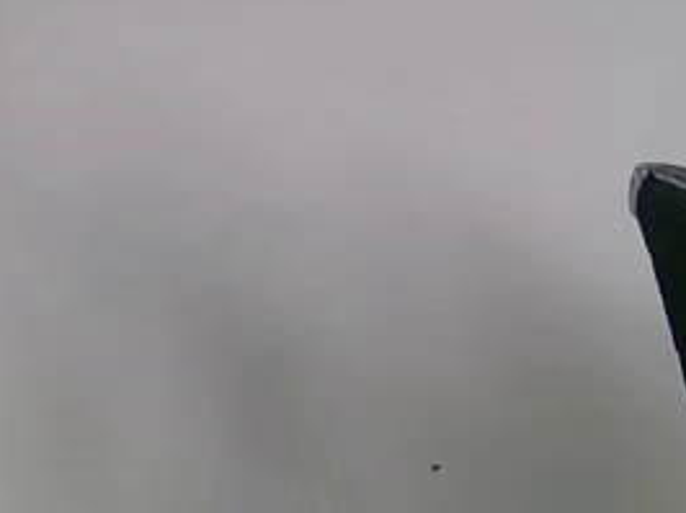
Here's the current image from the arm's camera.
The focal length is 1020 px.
the point at (408, 318) depth estimate: 184 millimetres
the point at (666, 184) depth estimate: 100 millimetres
the point at (174, 413) depth estimate: 172 millimetres
the point at (372, 364) depth estimate: 179 millimetres
the point at (310, 331) depth estimate: 184 millimetres
the point at (215, 406) depth estimate: 174 millimetres
the point at (411, 367) depth from viewpoint: 178 millimetres
